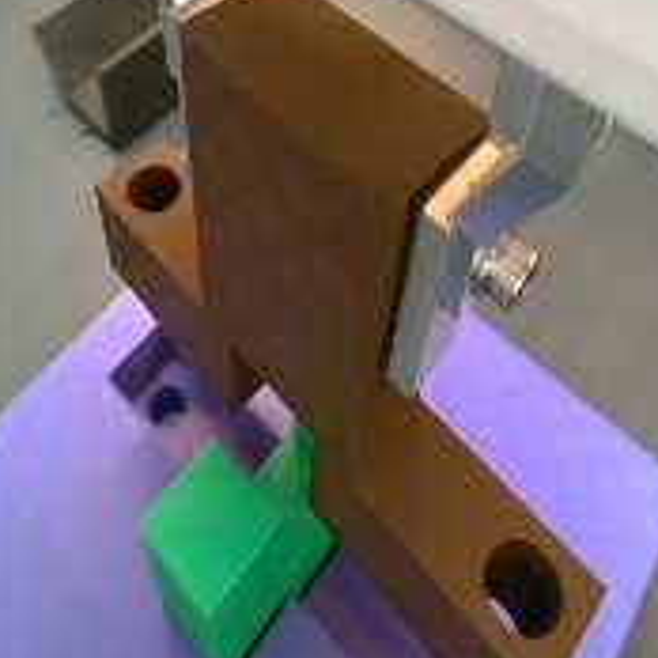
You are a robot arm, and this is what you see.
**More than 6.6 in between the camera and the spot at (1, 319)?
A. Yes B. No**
A.

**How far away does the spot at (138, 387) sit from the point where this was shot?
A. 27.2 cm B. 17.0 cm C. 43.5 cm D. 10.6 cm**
A.

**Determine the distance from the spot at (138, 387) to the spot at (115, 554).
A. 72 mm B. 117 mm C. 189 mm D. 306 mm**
A.

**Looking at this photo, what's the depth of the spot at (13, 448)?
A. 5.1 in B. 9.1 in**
B.

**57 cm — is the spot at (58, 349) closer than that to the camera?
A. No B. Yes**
B.

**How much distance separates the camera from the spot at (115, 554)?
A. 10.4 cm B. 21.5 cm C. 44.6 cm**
B.

